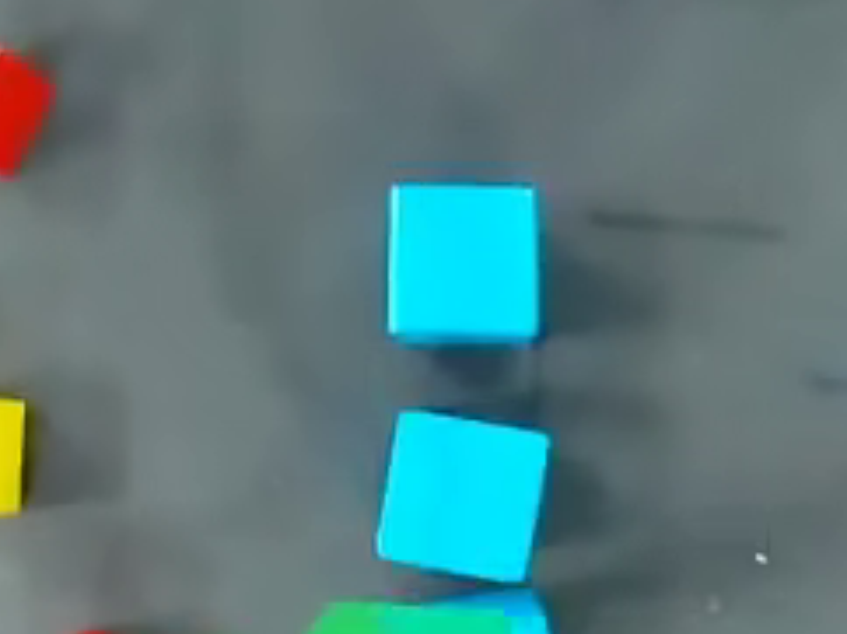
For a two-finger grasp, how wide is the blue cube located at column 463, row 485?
0.030 m
